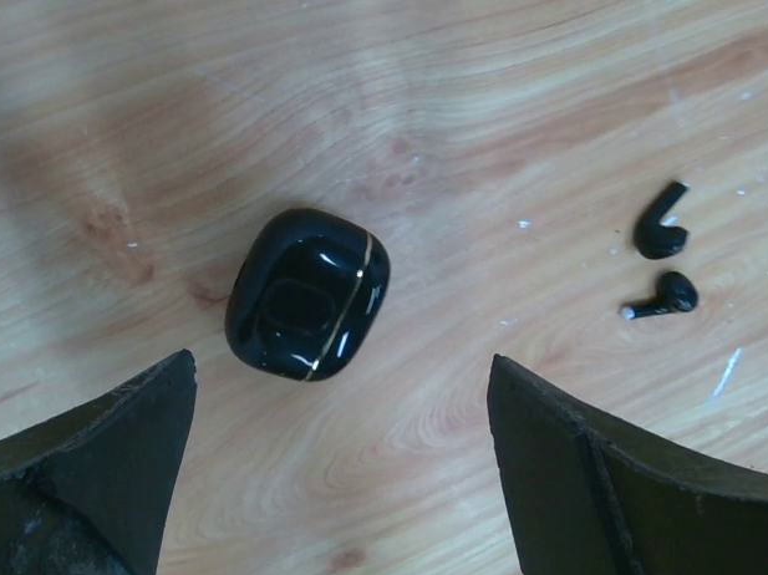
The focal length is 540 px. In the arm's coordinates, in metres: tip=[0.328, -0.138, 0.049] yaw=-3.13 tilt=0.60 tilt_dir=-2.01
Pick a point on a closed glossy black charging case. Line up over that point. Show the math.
Closed glossy black charging case: pixel (309, 294)
Spot straight below the gripper: (325, 342)
Error right in the picture: about -0.005 m
Error up in the picture: about 0.016 m
Picture right, in the arm's axes = (cos(yaw), sin(yaw)) = (cos(-3.13), sin(-3.13)) = (-1.000, -0.012)
Picture up, in the arm's axes = (-sin(yaw), cos(yaw)) = (0.012, -1.000)
Move = error right * picture right + error up * picture up = -0.005 * (-1.000, -0.012) + 0.016 * (0.012, -1.000) = (0.005, -0.016) m
New position = tip + move = (0.328, -0.138) + (0.005, -0.016) = (0.333, -0.154) m
Distance to move = sqrt(0.005^2 + (-0.016)^2) = 0.017 m
Lined up already (within 0.02 m)? 0.017 < 0.02, so yes
